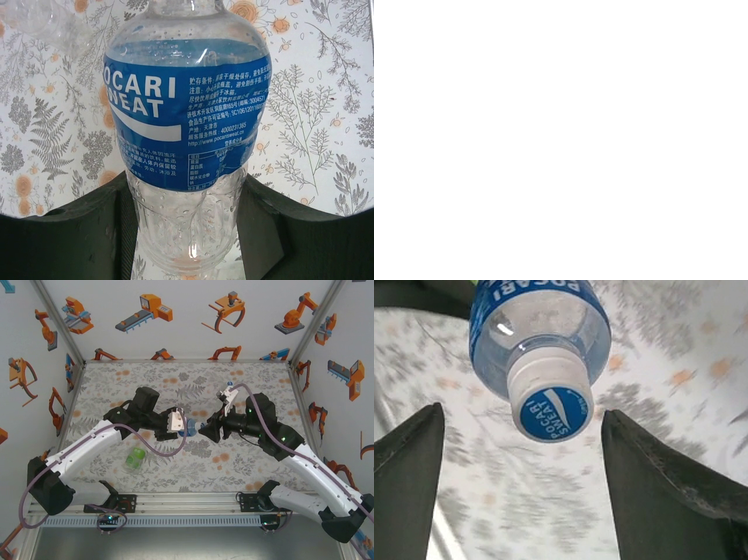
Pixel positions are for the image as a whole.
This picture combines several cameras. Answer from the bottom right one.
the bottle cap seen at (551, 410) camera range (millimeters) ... 157
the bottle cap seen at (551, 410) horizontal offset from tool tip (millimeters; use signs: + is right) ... +10
